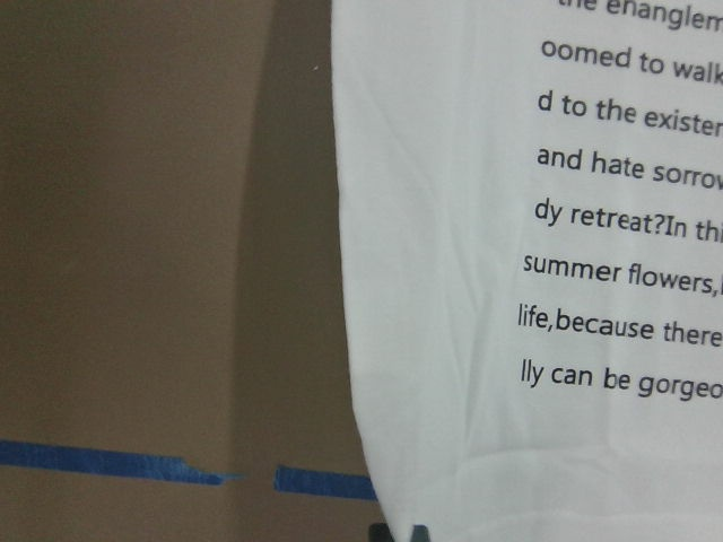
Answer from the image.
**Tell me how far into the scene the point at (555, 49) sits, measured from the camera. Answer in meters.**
0.206

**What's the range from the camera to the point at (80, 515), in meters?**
0.210

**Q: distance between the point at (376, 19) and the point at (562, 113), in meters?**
0.081

